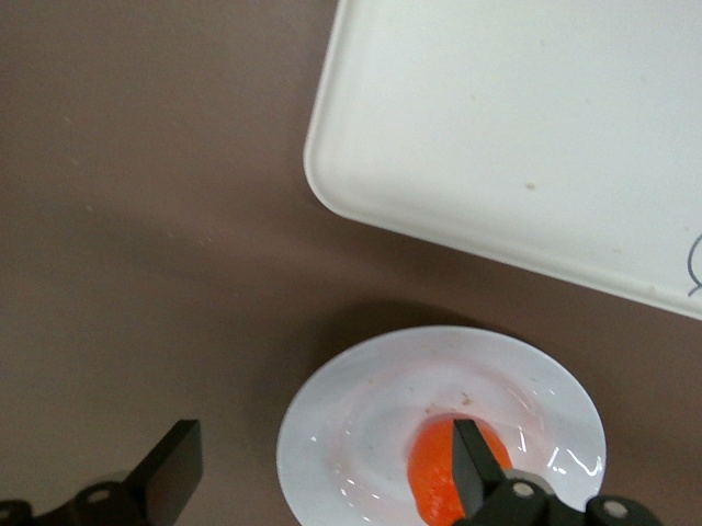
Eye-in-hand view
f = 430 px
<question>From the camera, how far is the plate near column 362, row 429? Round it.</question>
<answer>0.32m</answer>
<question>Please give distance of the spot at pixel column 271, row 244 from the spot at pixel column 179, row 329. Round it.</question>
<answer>0.10m</answer>
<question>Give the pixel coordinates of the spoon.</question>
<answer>spoon not visible</answer>
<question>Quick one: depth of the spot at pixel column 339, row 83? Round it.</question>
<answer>0.24m</answer>
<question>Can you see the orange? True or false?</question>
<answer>true</answer>
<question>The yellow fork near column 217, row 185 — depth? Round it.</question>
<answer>no yellow fork visible</answer>
